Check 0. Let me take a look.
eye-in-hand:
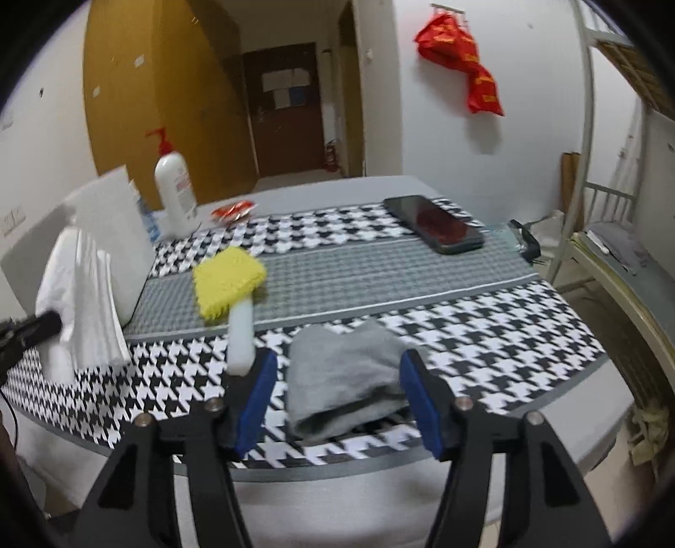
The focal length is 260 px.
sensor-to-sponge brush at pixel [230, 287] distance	22.5 cm
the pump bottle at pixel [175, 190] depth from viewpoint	33.6 cm
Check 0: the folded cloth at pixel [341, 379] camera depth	13.7 cm
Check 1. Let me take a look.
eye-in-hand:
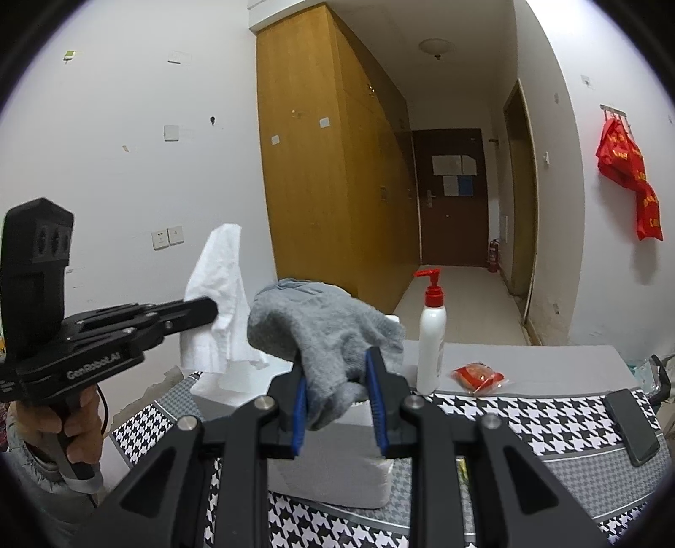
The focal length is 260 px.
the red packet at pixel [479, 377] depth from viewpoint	35.8 cm
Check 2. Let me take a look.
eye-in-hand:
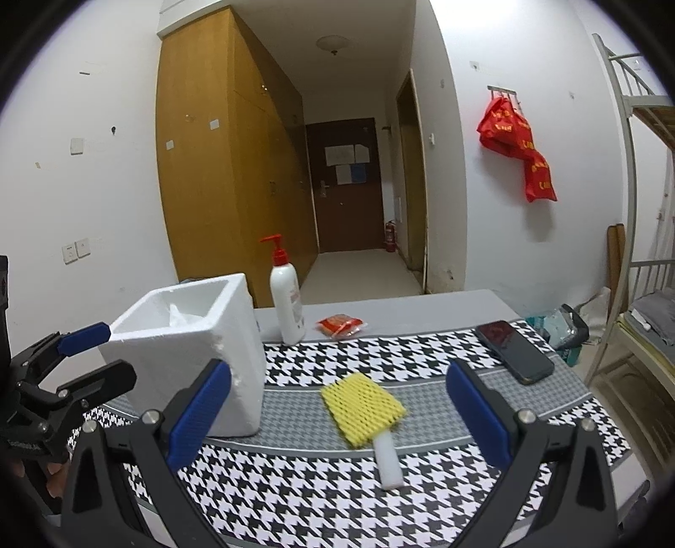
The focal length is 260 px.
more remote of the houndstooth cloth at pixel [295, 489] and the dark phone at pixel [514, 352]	The dark phone
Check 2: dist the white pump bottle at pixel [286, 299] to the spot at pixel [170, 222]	151.5 cm
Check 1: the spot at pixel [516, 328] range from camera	177.9 cm
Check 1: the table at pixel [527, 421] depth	26.4 cm
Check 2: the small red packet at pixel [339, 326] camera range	47.0 cm
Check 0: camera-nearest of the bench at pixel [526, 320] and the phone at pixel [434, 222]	The bench
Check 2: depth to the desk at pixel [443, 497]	17.4 cm
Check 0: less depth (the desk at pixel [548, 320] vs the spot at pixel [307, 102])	The desk at pixel [548, 320]
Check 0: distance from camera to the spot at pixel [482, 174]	127.5 cm
